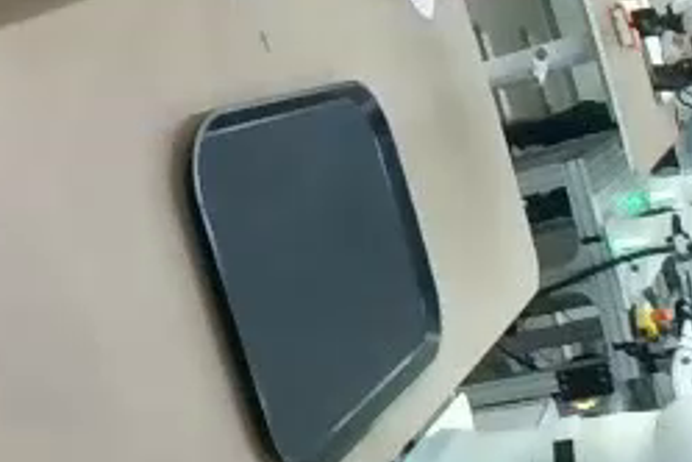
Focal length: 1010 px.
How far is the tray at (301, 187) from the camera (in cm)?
78.0
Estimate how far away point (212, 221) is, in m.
0.66
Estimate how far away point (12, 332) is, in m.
0.49
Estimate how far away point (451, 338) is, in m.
0.98
